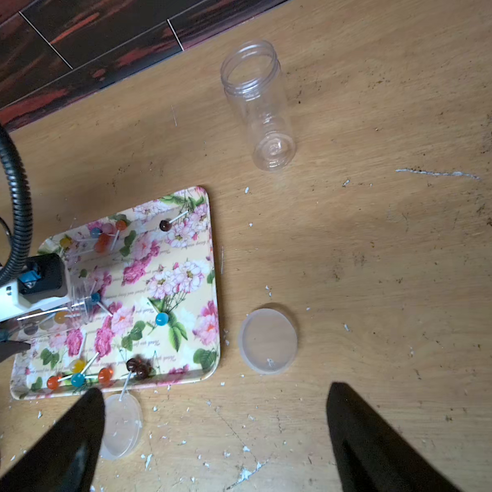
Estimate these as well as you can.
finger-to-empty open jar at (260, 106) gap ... 236 millimeters
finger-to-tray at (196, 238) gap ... 247 millimeters
